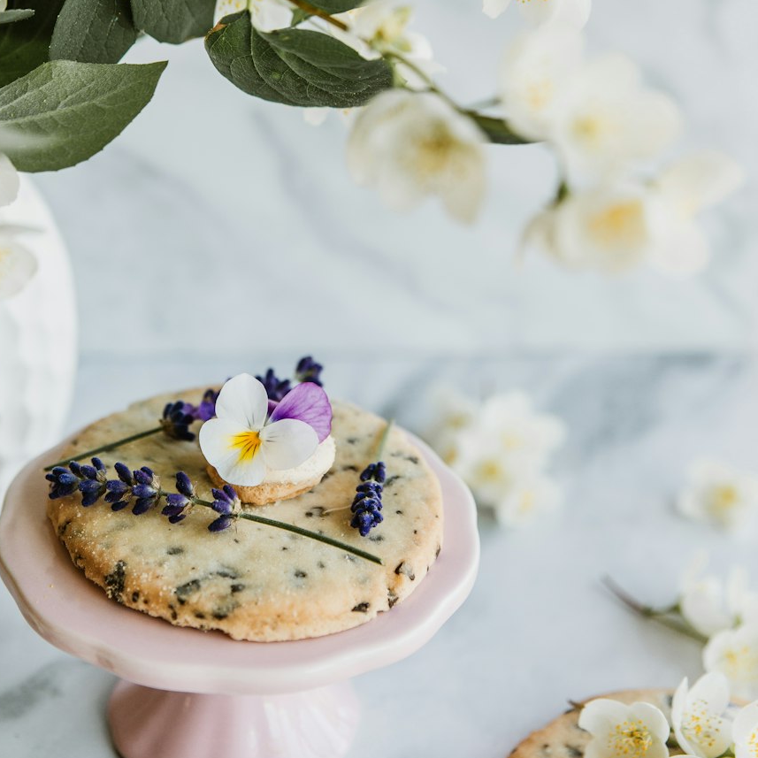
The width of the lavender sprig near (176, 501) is 11 mm.
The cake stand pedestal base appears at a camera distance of 398 mm.
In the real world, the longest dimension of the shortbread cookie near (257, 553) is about 82 mm.
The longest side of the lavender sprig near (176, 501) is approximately 75 mm.
